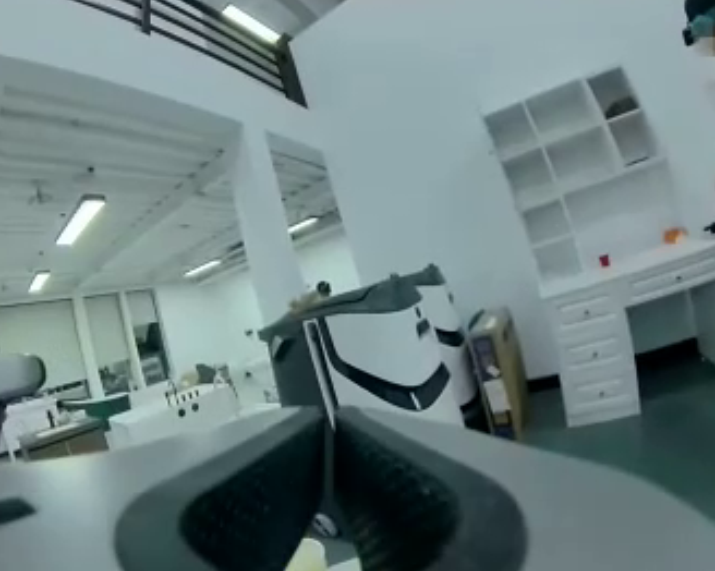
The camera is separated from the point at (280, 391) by 1.44 meters.
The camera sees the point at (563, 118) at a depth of 1.80 meters.
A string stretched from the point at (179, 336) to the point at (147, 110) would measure 5.86 meters.
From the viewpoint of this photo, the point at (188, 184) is 2.98 meters away.
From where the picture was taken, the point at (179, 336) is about 6.37 meters away.
